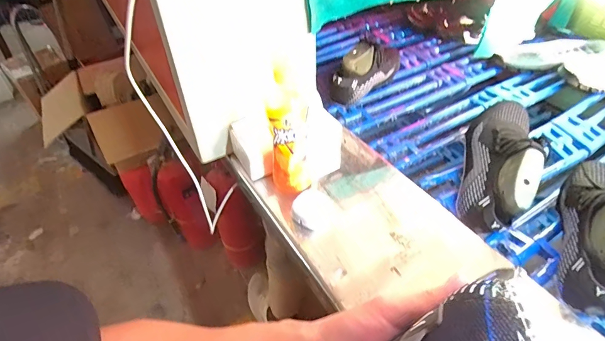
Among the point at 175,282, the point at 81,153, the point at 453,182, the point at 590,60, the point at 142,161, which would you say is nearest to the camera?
the point at 453,182

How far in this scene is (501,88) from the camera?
91.2 cm

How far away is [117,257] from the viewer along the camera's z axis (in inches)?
62.17

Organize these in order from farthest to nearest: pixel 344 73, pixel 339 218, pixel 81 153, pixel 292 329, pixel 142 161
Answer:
pixel 81 153 → pixel 142 161 → pixel 344 73 → pixel 339 218 → pixel 292 329

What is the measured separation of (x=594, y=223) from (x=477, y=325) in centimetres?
42.0

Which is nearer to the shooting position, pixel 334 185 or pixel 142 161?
pixel 334 185

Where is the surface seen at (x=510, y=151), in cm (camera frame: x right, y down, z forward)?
(32.5, -3.0, 57.2)

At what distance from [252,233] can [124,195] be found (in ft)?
2.33

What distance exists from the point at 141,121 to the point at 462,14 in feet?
3.92

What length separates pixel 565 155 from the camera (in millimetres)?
721

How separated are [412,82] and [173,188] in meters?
0.82

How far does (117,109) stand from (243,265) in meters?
0.71

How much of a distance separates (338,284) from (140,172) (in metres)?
1.09

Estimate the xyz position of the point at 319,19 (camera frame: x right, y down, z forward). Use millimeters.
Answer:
(29, -255, 621)

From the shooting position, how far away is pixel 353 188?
1.981 ft

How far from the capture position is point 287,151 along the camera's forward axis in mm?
541

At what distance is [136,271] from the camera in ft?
5.07

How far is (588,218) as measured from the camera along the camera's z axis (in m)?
0.49

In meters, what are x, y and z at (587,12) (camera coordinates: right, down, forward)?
(0.783, -0.433, 1.007)

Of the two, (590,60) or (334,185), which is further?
(590,60)

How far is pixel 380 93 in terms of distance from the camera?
891 mm

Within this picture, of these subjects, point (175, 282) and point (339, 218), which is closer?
point (339, 218)

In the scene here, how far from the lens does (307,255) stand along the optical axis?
517 millimetres
